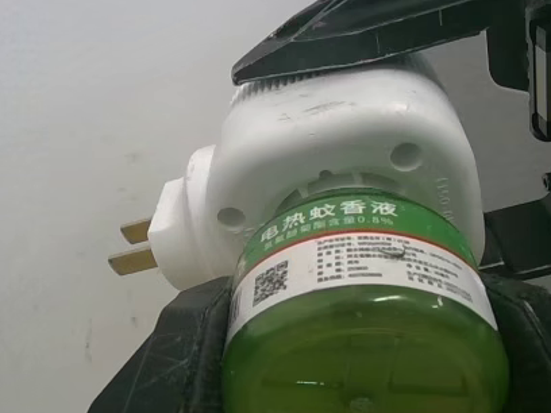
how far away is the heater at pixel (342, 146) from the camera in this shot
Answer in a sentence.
The estimated depth of the heater at pixel (342, 146) from the camera is 9.0 centimeters.
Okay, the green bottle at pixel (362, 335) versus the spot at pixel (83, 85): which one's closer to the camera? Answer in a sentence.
The nearer to the camera, of the green bottle at pixel (362, 335) and the spot at pixel (83, 85), is the green bottle at pixel (362, 335).
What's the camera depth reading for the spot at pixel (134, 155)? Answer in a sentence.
The spot at pixel (134, 155) is at a depth of 27.4 centimeters.
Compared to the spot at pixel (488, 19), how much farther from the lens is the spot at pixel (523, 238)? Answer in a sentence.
From the camera, the spot at pixel (523, 238) is more distant than the spot at pixel (488, 19) by 3.1 centimeters.
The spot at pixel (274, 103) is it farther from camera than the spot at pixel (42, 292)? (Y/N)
N
